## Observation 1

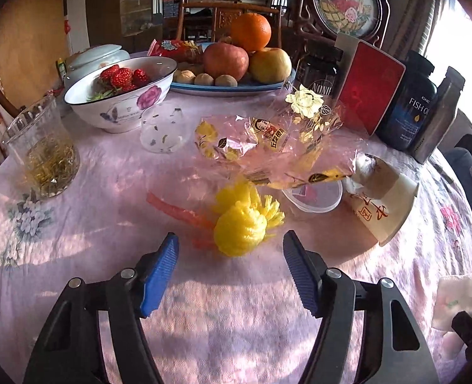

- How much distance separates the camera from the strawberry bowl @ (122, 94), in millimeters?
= 142
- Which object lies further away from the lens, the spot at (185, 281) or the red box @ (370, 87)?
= red box @ (370, 87)
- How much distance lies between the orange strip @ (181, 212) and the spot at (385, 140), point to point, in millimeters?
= 335
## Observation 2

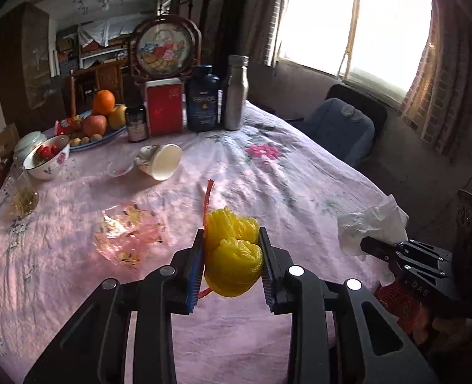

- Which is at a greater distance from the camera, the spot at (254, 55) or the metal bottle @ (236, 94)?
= spot at (254, 55)
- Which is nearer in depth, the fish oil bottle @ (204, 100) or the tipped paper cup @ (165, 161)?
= tipped paper cup
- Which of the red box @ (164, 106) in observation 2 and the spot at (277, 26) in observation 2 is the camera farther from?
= spot at (277, 26) in observation 2
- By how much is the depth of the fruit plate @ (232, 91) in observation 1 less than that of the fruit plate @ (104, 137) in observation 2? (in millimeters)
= 171
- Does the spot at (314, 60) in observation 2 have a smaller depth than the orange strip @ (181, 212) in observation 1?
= no
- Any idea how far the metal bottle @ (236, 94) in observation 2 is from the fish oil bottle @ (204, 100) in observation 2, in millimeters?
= 93
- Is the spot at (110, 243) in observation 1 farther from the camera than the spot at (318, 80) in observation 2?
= no
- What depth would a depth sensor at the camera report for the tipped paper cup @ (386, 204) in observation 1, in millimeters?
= 122
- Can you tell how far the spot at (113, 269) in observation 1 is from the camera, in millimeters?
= 110
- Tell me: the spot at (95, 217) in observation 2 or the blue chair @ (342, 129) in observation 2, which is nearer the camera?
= spot at (95, 217) in observation 2
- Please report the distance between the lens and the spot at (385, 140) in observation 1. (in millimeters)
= 253
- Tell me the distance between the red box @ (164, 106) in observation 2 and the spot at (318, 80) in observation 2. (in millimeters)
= 1102
